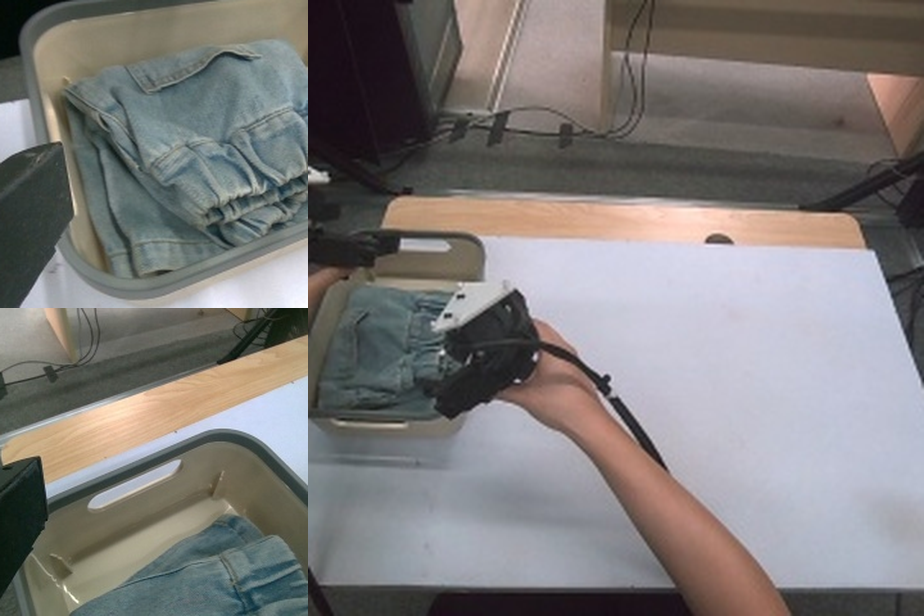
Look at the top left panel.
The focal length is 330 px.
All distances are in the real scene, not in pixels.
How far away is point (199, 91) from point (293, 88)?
67 mm

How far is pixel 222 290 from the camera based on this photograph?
8.12 inches

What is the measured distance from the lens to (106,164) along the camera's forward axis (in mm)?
232

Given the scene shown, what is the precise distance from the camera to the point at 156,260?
189 mm

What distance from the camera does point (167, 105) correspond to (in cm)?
23.2

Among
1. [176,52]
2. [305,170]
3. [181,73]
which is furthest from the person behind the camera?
[176,52]

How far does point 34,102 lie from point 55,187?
0.105 metres

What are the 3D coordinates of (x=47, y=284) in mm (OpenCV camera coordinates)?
(-64, 81, 214)

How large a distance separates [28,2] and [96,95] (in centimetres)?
91.2

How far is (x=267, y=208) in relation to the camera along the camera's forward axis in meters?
0.186

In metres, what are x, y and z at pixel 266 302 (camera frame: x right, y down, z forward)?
(0.072, 0.095, 0.201)

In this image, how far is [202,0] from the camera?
9.80 inches

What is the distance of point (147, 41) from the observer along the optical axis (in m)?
0.260

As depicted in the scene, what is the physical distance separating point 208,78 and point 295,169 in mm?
98

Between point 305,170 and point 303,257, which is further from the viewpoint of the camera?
point 303,257

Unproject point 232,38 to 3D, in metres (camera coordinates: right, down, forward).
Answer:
(0.069, -0.100, 0.281)

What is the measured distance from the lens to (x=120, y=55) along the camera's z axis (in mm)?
262

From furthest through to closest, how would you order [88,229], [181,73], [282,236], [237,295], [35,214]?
[181,73]
[88,229]
[237,295]
[282,236]
[35,214]

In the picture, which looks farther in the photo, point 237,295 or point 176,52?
point 176,52

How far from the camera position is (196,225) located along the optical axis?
0.629ft

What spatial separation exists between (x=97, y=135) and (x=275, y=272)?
155mm

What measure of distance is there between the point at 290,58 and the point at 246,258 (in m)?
0.181

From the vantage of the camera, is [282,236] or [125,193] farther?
[125,193]
